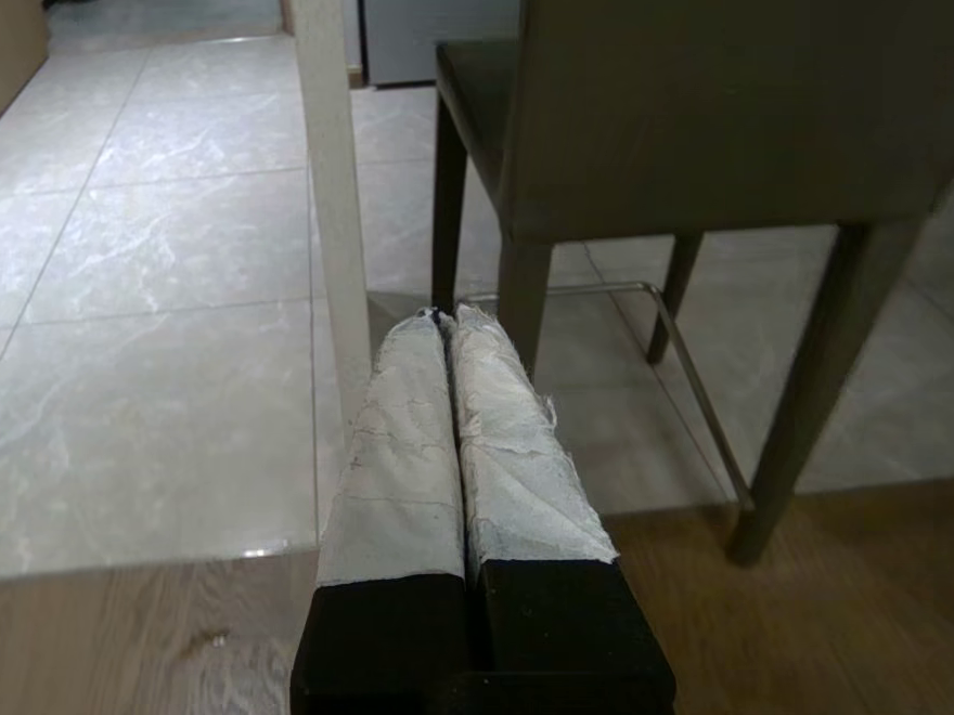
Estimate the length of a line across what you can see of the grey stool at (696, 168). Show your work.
Real span ≈ 56.0 cm
Endpoints: (449, 42), (900, 273)
Span in pixels = √((900 - 449)² + (273 - 42)²) = 507 px
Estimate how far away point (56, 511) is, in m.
1.09
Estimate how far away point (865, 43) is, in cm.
50.0
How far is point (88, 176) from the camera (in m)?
1.97
